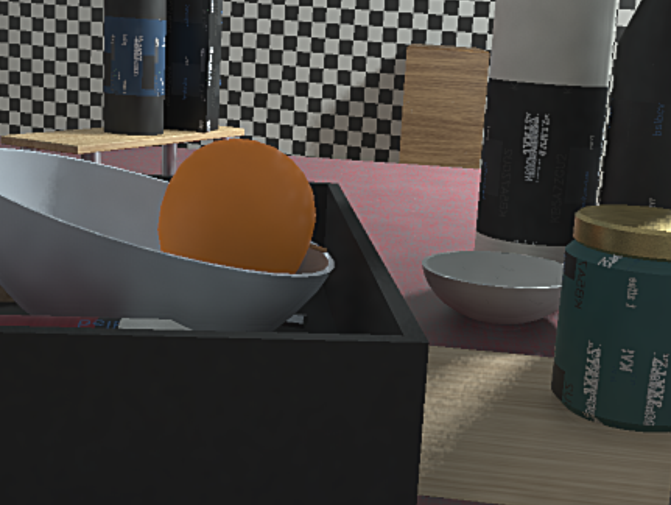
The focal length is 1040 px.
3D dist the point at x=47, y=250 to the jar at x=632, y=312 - 266 millimetres
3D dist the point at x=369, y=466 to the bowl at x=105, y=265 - 135 millimetres
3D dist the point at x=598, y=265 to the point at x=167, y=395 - 227 millimetres
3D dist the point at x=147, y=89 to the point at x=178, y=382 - 719 millimetres
